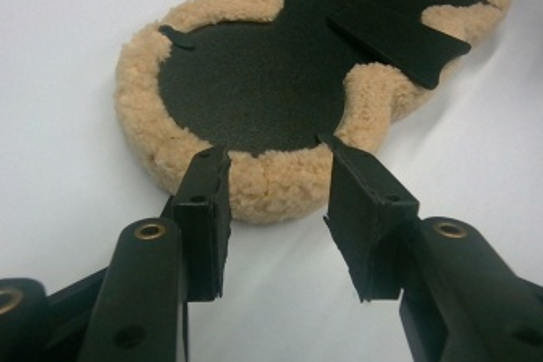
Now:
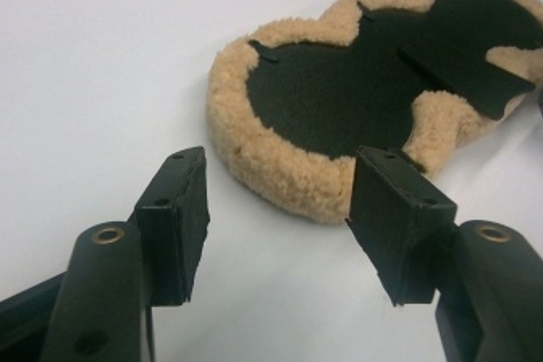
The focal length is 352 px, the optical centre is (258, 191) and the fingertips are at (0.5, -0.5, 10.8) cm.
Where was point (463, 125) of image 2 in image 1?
[398, 97]
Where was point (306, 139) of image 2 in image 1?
[227, 136]
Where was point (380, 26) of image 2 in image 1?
out of view
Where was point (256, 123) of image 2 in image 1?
[168, 124]
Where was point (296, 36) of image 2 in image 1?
[213, 16]
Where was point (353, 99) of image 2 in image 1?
[278, 82]
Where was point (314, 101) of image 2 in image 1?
[235, 89]
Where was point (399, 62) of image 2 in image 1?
[329, 33]
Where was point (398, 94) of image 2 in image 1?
[328, 70]
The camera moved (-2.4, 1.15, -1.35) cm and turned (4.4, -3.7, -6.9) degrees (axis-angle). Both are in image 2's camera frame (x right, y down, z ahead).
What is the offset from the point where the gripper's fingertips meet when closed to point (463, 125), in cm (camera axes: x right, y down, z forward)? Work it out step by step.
In image 1: (398, 97)
Lens distortion: small
With the camera's turn undone = (398, 97) rotated by (-4.4, 3.7, 6.9) degrees = (431, 142)
Parallax in x = 431 - 463 = -32 px
Pixels from centre = 431 - 258 = 173 px
Depth = (focal length * move right - pixels from centre * move ahead) / parallax = (352 * (-2.4) - 173 * (-1.35)) / (-32) = (-844.8 - (-233.55)) / (-32) = -611.25 / (-32) = 19.1 cm
Right of the camera = (x - centre x) * depth / focal length = (463 - 258) * 19.1 / 352 = 11.1 cm
Down from the camera = (y - centre y) * depth / focal length = (125 - 191) * 19.1 / 352 = -3.6 cm
From the fingertips = (right, down, depth) - fingertips = (11.1, -3.6, 19.1) - (0.5, -0.5, 10.8) = (10.6, -3.1, 8.3) cm
Is that point where the fingertips would close? no
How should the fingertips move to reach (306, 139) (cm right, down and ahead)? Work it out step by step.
In image 1: (227, 136)
Lens distortion: small
With the camera's turn undone = (227, 136) rotated by (-4.4, 3.7, 6.9) degrees = (255, 162)
Parallax in x = 255 - 306 = -51 px
Pixels from centre = 255 - 258 = -3 px
Depth = (focal length * move right - pixels from centre * move ahead) / parallax = (352 * (-2.4) - (-3) * (-1.35)) / (-51) = (-844.8 - 4.05) / (-51) = -848.85 / (-51) = 16.6 cm
Right of the camera = (x - centre x) * depth / focal length = (306 - 258) * 16.6 / 352 = 2.3 cm
Down from the camera = (y - centre y) * depth / focal length = (139 - 191) * 16.6 / 352 = -2.5 cm
From the fingertips = (right, down, depth) - fingertips = (2.3, -2.5, 16.6) - (0.5, -0.5, 10.8) = (1.8, -2.0, 5.8) cm
Is that point where the fingertips would close? no
